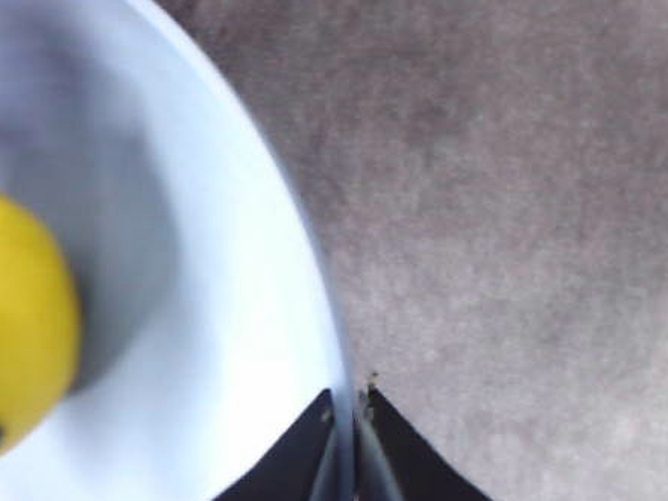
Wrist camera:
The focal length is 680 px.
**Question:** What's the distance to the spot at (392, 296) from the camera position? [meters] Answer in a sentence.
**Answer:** From the lens, the spot at (392, 296) is about 0.244 meters away.

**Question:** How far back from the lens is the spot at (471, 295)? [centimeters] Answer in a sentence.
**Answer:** The spot at (471, 295) appears at a camera distance of 22.7 centimeters.

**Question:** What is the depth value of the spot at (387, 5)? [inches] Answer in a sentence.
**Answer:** The spot at (387, 5) appears at a camera distance of 9.4 inches.

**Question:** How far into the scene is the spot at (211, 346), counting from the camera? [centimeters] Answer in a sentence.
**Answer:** Relative to the camera, the spot at (211, 346) sits at a depth of 16.3 centimeters.

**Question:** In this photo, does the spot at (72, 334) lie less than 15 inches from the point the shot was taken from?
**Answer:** yes

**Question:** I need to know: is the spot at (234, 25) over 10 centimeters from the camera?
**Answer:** yes

